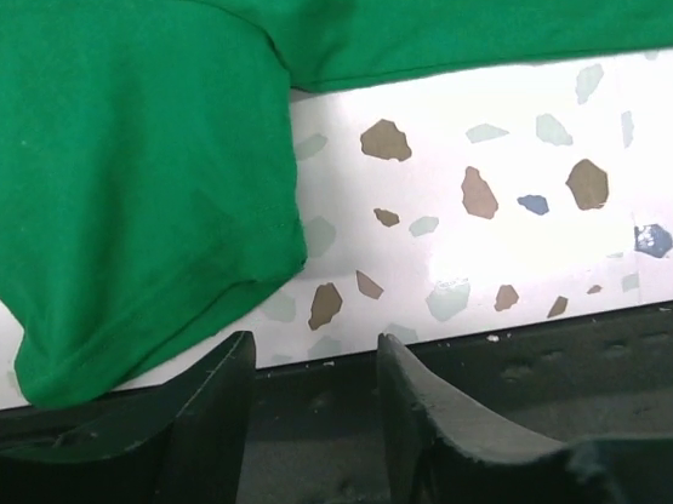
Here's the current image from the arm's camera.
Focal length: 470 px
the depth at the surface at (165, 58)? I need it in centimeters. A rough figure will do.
It's about 17 cm away.
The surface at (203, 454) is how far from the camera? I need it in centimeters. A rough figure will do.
The camera is 9 cm from the surface at (203, 454).
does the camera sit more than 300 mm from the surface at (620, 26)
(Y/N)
N
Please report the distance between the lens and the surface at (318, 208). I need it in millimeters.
About 187 mm from the camera.
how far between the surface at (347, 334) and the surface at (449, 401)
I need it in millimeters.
Estimated: 103 mm.
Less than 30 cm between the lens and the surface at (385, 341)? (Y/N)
Y
